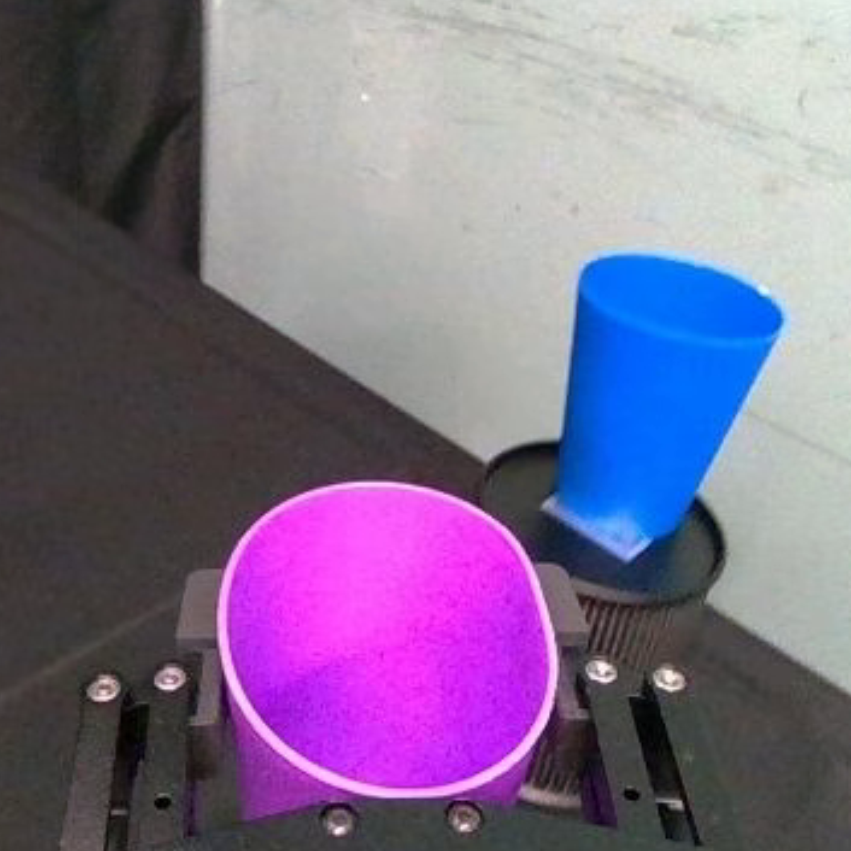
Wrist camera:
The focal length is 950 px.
width (the blue cup at (676, 336)) = 5.1 cm
the blue cup at (676, 336) measured length = 9.9 cm
farther item, the purple cup at (386, 637) vs the blue cup at (676, 336) = The blue cup
